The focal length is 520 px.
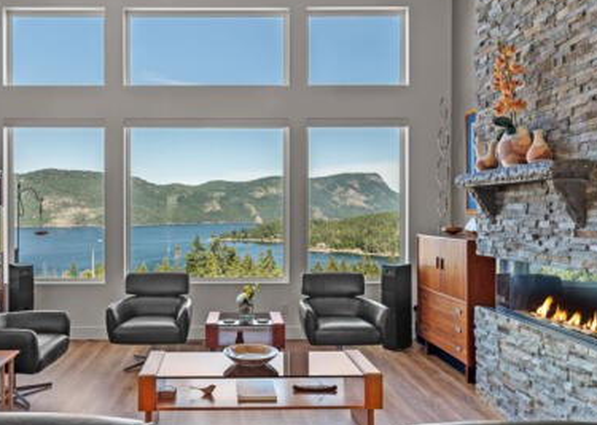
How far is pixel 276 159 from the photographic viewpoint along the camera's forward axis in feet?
20.0

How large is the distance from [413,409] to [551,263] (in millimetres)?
1388

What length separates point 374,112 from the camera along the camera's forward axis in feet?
20.2

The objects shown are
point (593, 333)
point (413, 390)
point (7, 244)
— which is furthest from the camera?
point (7, 244)

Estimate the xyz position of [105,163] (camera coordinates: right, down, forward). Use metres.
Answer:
(-2.22, -0.57, 5.77)

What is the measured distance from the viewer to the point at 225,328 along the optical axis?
452 centimetres

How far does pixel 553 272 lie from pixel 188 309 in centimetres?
293

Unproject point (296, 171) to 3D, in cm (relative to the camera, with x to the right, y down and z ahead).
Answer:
(-4, -47, 606)

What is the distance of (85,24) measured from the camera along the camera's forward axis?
583 cm

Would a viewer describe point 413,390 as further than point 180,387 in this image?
Yes

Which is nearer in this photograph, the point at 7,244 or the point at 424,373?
the point at 424,373

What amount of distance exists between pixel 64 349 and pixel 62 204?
234cm

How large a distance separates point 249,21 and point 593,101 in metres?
4.03

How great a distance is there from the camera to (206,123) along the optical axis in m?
5.91

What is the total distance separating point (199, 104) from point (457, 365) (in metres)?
3.81

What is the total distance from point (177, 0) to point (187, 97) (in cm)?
108

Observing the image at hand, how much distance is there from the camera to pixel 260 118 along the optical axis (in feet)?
19.6

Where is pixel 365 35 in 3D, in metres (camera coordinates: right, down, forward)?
(0.73, -2.03, 6.26)

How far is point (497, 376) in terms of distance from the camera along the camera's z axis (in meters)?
3.91

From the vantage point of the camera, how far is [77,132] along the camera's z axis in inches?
227

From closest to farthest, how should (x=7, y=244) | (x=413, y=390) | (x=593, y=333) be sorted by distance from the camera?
(x=593, y=333), (x=413, y=390), (x=7, y=244)

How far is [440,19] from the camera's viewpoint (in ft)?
20.5

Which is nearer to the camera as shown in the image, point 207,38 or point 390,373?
point 390,373
